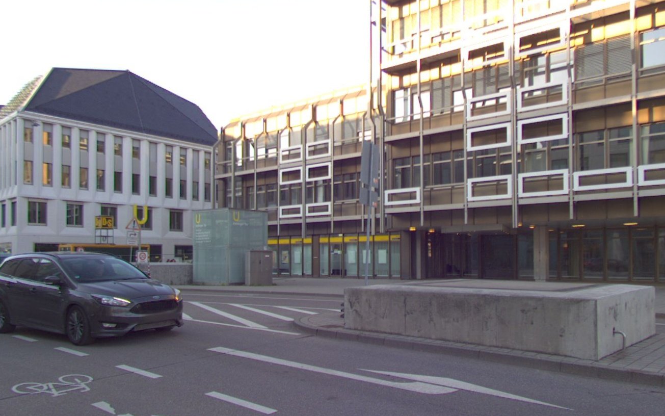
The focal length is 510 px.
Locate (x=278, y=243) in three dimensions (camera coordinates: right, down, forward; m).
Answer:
(-4.09, 2.66, 38.90)

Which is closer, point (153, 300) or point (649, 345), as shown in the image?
point (649, 345)

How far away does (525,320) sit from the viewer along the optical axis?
6368mm

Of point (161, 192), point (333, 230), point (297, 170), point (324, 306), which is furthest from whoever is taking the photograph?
point (161, 192)

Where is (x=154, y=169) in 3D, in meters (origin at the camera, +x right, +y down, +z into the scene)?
(-17.27, -3.58, 49.65)

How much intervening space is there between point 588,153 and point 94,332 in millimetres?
28187

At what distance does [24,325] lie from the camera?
29.1 ft

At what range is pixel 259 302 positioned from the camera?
684 inches

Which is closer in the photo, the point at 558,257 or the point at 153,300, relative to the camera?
the point at 153,300

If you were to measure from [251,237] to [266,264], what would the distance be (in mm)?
1844

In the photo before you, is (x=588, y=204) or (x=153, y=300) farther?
(x=588, y=204)

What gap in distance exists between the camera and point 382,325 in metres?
7.81

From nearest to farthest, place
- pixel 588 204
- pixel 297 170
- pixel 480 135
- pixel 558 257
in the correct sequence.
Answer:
pixel 588 204
pixel 480 135
pixel 558 257
pixel 297 170

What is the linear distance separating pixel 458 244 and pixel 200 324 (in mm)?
30522

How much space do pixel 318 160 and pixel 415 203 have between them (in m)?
9.88

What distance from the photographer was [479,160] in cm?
3032

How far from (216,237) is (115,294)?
19.9m

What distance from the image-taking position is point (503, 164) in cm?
3132

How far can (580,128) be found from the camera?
24.0 m

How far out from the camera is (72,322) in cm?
784

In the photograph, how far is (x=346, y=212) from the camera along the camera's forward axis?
3497 centimetres

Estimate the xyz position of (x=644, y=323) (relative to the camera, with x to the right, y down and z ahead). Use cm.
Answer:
(467, 169, 752)

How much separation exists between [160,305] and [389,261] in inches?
989
